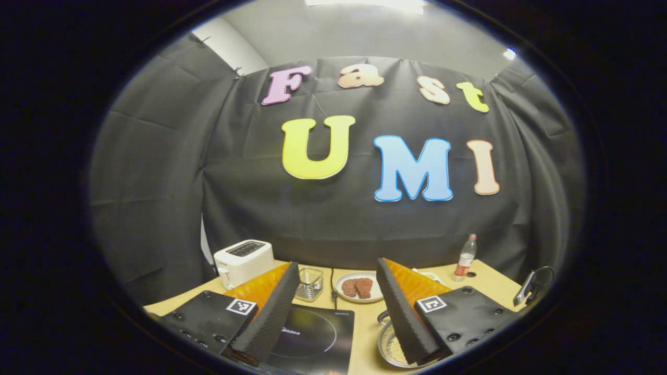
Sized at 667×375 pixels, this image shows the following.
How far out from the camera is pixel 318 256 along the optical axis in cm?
71.1

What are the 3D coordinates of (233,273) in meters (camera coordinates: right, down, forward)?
(-0.301, 0.282, 0.375)

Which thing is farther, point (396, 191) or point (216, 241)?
point (216, 241)

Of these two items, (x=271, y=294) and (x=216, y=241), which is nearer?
(x=271, y=294)

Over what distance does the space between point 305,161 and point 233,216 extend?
505mm

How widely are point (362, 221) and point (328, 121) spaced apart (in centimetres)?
54.2

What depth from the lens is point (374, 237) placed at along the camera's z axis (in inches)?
26.56

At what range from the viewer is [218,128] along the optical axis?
79.5 cm

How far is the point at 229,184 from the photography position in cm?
76.4

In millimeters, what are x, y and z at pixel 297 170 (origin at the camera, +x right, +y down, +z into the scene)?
(-159, -104, 728)

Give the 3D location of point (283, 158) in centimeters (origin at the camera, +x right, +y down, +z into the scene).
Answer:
(-23.4, -16.9, 73.9)

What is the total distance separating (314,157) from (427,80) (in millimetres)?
884

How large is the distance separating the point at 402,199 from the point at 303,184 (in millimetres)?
435

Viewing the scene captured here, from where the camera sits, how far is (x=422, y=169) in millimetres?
663

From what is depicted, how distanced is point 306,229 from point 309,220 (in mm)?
53

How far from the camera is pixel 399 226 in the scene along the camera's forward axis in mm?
660

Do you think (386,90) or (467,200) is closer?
(467,200)

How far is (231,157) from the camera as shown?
78.0 cm

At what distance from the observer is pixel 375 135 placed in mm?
695

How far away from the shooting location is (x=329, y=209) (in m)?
0.710

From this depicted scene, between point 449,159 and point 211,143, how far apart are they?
4.324 feet

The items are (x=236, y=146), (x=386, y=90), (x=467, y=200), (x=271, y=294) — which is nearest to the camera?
(x=271, y=294)

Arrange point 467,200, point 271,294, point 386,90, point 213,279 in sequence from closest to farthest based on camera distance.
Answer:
1. point 271,294
2. point 213,279
3. point 467,200
4. point 386,90
